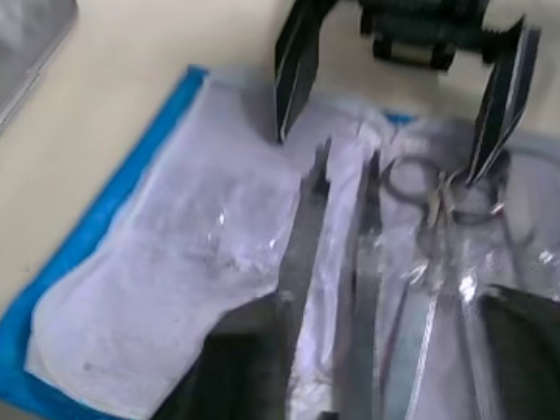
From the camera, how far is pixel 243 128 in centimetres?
24.8

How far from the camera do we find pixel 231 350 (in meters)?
0.076

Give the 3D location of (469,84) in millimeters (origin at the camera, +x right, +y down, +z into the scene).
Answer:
(90, -60, 288)

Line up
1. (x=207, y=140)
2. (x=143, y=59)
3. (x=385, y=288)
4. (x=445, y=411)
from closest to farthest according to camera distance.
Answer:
(x=445, y=411)
(x=385, y=288)
(x=207, y=140)
(x=143, y=59)

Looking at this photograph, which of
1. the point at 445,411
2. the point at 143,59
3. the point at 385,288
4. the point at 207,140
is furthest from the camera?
the point at 143,59

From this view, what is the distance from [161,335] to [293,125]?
0.109m

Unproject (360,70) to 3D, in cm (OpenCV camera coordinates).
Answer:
(3.8, -6.6, 29.1)

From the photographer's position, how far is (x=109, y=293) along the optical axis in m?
0.189

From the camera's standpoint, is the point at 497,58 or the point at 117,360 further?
the point at 497,58

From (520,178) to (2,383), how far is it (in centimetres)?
19.1

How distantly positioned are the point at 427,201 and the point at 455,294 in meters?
0.043

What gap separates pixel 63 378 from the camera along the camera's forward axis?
0.162 m

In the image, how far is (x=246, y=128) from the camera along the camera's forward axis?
0.248 m

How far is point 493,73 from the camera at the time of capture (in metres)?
0.240

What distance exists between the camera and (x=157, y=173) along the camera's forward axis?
227 mm

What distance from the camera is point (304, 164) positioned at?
234mm

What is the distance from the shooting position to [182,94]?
263 millimetres

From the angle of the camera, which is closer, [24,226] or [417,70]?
[24,226]

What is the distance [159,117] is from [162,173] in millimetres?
34

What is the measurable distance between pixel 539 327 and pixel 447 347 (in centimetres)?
10.6

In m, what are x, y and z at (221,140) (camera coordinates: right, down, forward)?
(-0.022, -0.027, 0.242)

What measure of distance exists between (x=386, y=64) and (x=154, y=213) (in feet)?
0.475

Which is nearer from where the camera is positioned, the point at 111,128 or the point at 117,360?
the point at 117,360
